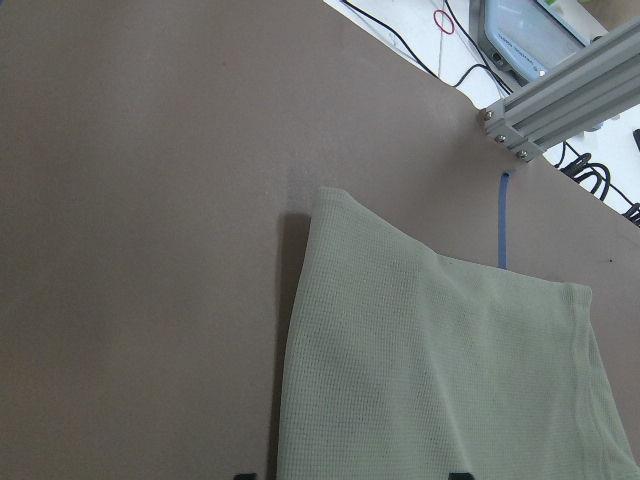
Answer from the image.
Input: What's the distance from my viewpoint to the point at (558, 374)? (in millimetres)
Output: 399 mm
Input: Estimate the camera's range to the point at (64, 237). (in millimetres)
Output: 222 mm
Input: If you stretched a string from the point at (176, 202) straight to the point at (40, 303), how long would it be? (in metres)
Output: 0.084 m
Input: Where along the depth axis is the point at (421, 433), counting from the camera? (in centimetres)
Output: 29.8 cm
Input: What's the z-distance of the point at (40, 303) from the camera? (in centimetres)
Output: 20.8 cm
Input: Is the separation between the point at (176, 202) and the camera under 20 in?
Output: Yep
